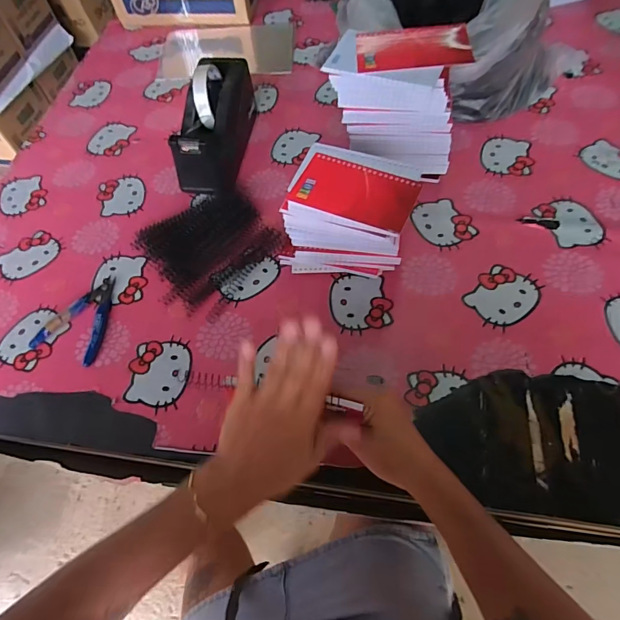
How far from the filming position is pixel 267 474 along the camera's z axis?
36.1 cm

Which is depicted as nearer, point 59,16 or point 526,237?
point 526,237

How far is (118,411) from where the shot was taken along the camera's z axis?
46.1 centimetres

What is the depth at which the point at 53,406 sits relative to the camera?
471 millimetres

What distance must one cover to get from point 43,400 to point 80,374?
0.05 metres

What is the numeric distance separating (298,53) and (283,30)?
135 millimetres

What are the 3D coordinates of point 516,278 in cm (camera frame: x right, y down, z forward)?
(25.8, -4.0, 51.8)

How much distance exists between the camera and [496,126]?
0.66 m

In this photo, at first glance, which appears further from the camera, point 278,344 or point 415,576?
point 415,576

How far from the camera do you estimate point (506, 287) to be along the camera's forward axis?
512mm

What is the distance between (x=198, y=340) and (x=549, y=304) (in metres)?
0.42

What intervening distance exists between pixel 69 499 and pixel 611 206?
1521mm

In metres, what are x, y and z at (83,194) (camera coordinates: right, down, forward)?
(-0.355, -0.181, 0.653)

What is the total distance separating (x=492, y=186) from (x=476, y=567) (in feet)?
1.58

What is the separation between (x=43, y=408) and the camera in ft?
1.54

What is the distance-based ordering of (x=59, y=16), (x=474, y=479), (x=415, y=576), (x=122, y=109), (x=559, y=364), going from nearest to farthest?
1. (x=474, y=479)
2. (x=559, y=364)
3. (x=415, y=576)
4. (x=122, y=109)
5. (x=59, y=16)

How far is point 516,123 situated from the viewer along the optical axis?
2.150 ft

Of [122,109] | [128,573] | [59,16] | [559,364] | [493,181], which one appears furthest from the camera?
[59,16]

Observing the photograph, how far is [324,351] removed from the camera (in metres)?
0.35

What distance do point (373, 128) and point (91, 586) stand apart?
21.61 inches

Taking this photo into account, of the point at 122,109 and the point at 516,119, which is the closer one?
the point at 516,119

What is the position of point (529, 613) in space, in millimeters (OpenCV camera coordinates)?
(170, 236, 323)

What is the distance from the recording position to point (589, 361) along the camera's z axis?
45.9cm
